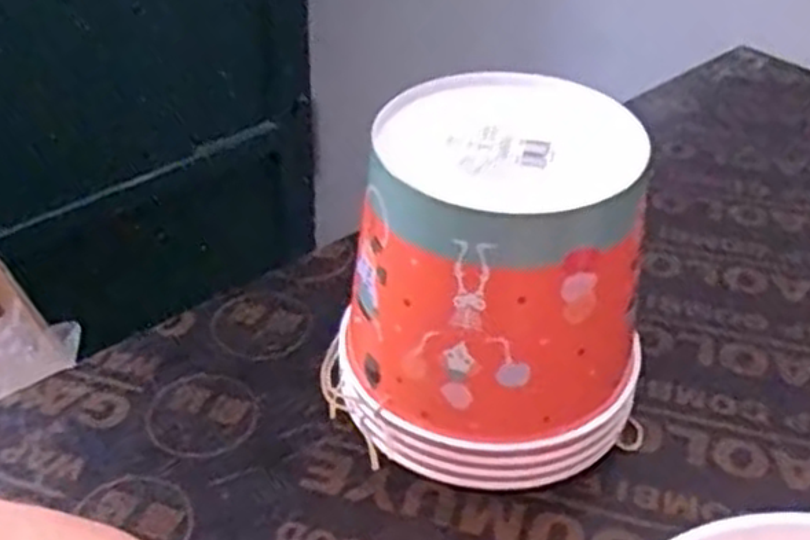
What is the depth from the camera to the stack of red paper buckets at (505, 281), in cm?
48.4
